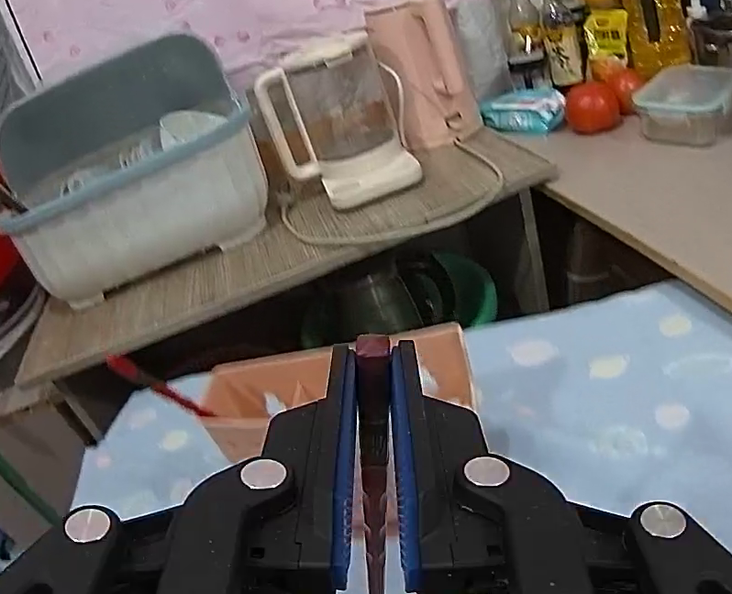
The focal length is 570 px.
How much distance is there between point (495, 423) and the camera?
0.48m

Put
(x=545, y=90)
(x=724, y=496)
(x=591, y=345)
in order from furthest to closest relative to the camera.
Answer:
1. (x=545, y=90)
2. (x=591, y=345)
3. (x=724, y=496)

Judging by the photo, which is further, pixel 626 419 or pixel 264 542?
pixel 626 419

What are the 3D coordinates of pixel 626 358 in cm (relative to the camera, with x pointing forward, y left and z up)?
(49.1, -24.0, -6.3)

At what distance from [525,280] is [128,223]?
24.30 inches

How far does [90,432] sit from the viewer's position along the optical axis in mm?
794

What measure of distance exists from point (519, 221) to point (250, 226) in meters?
0.40

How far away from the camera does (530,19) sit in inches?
39.26

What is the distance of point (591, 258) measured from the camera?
90.6 cm

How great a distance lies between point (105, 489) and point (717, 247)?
2.265 feet

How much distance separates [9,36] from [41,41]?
64mm

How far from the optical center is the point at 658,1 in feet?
2.43

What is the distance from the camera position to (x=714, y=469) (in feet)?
1.18

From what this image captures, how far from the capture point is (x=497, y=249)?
0.94 m

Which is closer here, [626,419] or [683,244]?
[626,419]

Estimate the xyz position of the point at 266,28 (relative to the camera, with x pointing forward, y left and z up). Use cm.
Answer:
(89.5, 17.5, 45.8)

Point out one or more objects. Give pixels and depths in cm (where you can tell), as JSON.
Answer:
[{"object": "maroon chopstick", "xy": [373, 467]}, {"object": "pink holder", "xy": [241, 397], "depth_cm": 42.9}]

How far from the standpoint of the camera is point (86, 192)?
67.7 cm
